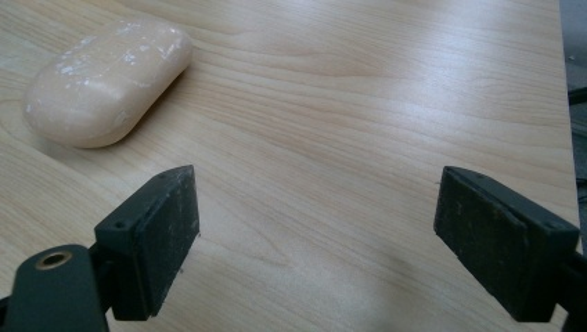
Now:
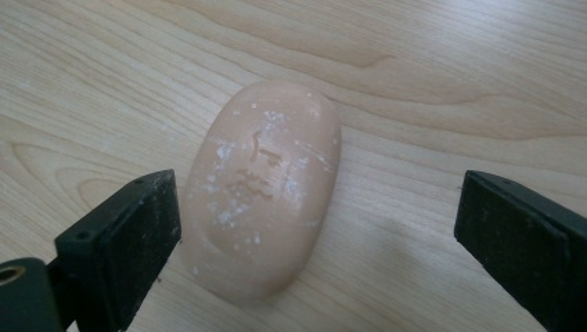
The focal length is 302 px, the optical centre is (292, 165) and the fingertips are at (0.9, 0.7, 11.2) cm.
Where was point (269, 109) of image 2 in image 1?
[131, 22]
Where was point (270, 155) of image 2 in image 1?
[120, 42]
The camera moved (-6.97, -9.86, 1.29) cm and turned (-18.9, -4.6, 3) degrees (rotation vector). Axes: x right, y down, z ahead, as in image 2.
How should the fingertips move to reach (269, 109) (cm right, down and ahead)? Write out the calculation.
In image 1: (131, 22)
Lens distortion: small
Without the rotation = (131, 22) rotated by (18.9, 4.6, -3) degrees = (115, -106)
Disparity in y = -106 - 109 = -215 px
Pixels from centre = -106 - 165 = -271 px
Depth = (focal length * move down - pixels from centre * move ahead) / disparity = (302 * (-9.86) - (-271) * 1.29) / (-215) = (-2977.72 - (-349.59)) / (-215) = -2628.13 / (-215) = 12.2 cm
Right of the camera = (x - centre x) * depth / focal length = (269 - 292) * 12.2 / 302 = -0.9 cm
Down from the camera = (y - centre y) * depth / focal length = (109 - 165) * 12.2 / 302 = -2.3 cm
From the fingertips = (right, down, depth) - fingertips = (-0.9, -2.3, 12.2) - (0.9, 0.7, 11.2) = (-1.8, -3.0, 1.0) cm
Between the fingers? no
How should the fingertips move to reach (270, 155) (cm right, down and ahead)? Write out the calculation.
In image 1: (120, 42)
Lens distortion: small
Without the rotation = (120, 42) rotated by (18.9, 4.6, -3) degrees = (109, -76)
Disparity in y = -76 - 155 = -231 px
Pixels from centre = -76 - 165 = -241 px
Depth = (focal length * move down - pixels from centre * move ahead) / disparity = (302 * (-9.86) - (-241) * 1.29) / (-231) = (-2977.72 - (-310.89)) / (-231) = -2666.83 / (-231) = 11.5 cm
Right of the camera = (x - centre x) * depth / focal length = (270 - 292) * 11.5 / 302 = -0.8 cm
Down from the camera = (y - centre y) * depth / focal length = (155 - 165) * 11.5 / 302 = -0.4 cm
From the fingertips = (right, down, depth) - fingertips = (-0.8, -0.4, 11.5) - (0.9, 0.7, 11.2) = (-1.7, -1.1, 0.3) cm
Between the fingers? maybe
